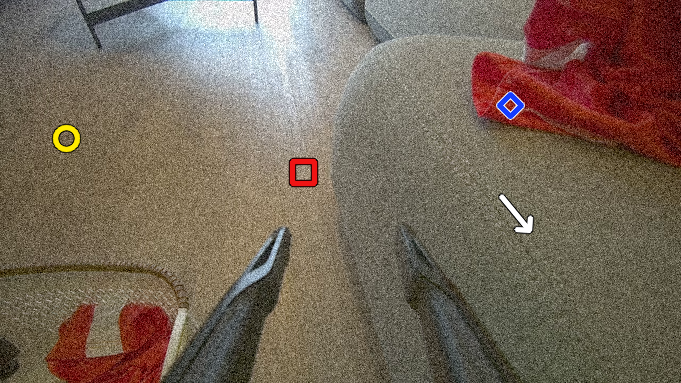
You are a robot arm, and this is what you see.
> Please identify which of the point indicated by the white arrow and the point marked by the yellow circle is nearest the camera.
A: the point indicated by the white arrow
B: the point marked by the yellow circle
A: the point indicated by the white arrow
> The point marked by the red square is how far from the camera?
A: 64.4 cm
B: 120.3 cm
A: 64.4 cm
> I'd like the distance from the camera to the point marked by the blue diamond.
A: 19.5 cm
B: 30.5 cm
A: 19.5 cm
